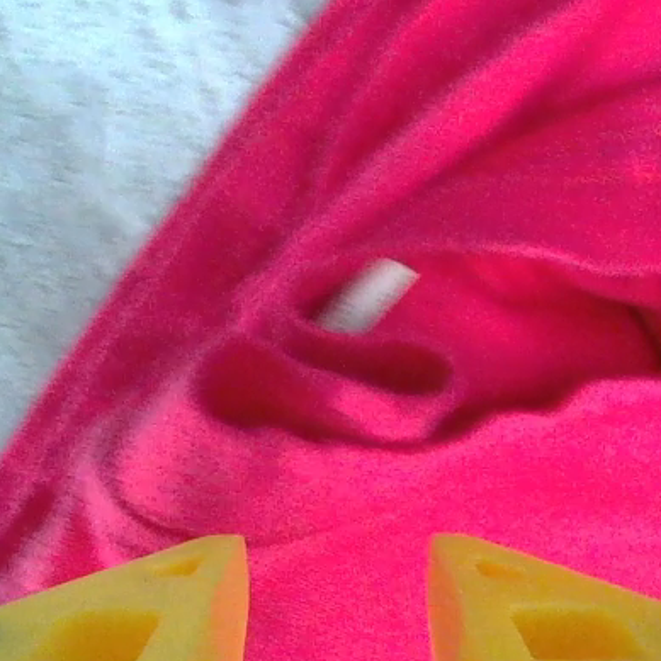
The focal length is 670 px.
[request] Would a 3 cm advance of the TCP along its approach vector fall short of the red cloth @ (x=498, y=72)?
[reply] yes
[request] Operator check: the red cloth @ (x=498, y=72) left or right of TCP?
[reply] Should be right.
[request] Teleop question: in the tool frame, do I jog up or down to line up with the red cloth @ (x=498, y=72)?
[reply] The gripper should go up.
